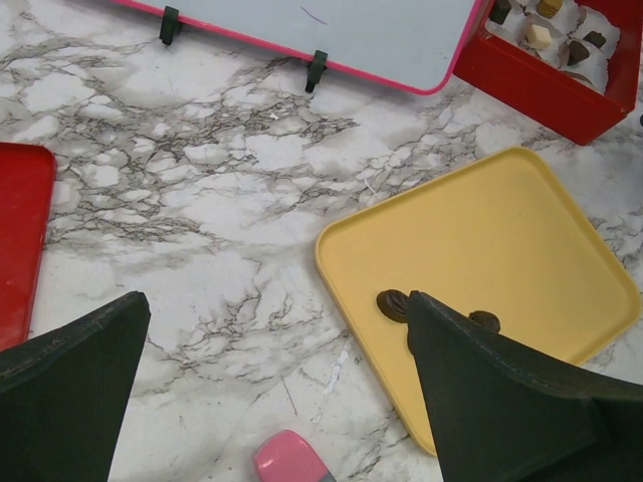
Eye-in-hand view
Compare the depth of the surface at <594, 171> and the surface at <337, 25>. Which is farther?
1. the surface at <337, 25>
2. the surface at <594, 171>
2. the surface at <594, 171>
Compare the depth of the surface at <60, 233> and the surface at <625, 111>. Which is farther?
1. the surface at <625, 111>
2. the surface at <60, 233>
1. the surface at <625, 111>
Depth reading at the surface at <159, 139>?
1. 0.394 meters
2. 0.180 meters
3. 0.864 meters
1. 0.394 meters
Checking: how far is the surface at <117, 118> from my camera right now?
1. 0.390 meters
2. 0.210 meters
1. 0.390 meters
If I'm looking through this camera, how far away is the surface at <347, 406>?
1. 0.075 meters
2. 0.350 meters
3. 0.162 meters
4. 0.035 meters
2. 0.350 meters
